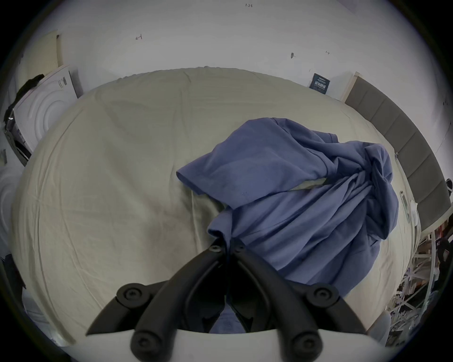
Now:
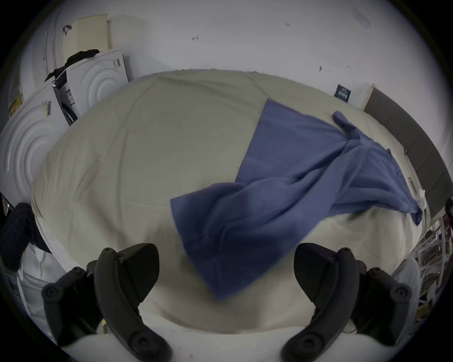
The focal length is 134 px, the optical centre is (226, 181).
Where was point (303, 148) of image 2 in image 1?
hidden
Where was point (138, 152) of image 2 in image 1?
out of view
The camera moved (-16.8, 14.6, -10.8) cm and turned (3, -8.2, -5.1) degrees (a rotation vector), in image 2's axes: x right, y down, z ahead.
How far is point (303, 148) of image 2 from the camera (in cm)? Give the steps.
Match in image 1: hidden, so can't triangulate
Depth ≈ 20.4 cm
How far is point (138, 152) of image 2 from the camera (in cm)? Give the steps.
Match in image 1: out of view, so can't triangulate
Depth ≈ 18.5 cm
